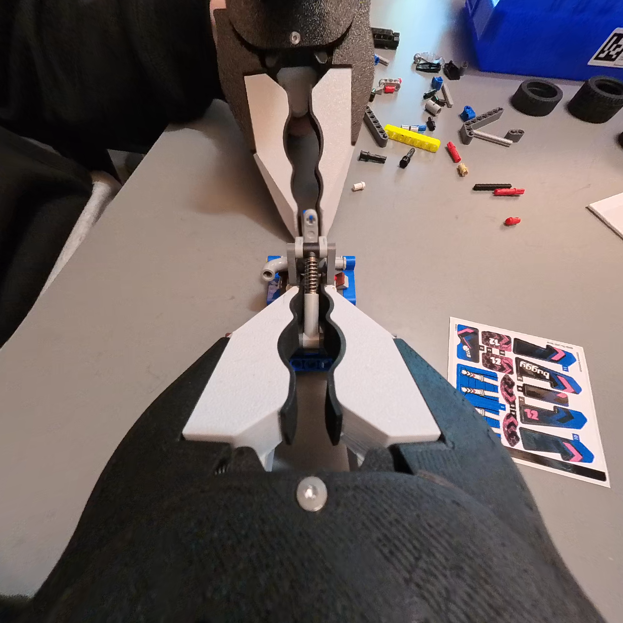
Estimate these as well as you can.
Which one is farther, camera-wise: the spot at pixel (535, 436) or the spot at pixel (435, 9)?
spot at pixel (435, 9)
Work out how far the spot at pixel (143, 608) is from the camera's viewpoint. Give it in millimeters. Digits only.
37
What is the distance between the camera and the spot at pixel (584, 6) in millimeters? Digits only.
253
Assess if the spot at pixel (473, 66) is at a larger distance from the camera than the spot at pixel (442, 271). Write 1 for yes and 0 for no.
1
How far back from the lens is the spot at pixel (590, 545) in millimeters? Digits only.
127
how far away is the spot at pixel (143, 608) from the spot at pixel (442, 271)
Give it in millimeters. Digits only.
210
